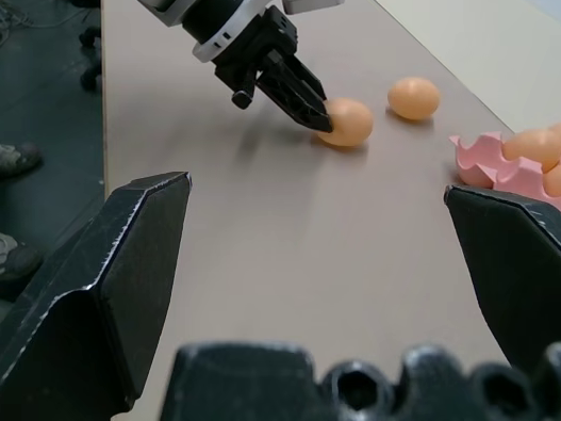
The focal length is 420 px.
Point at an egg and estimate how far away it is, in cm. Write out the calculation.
Position in the image: (413, 96)
Edges: (388, 98), (440, 98)
Size in the image = 440 - 388 = 52 px
True size ≈ 4.8 cm
Depth = focal length × true size / size in the image = 420 × 4.8 / 52 = 38.8 cm
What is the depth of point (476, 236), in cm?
9.0
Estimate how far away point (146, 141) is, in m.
0.310
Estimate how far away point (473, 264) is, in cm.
9.2
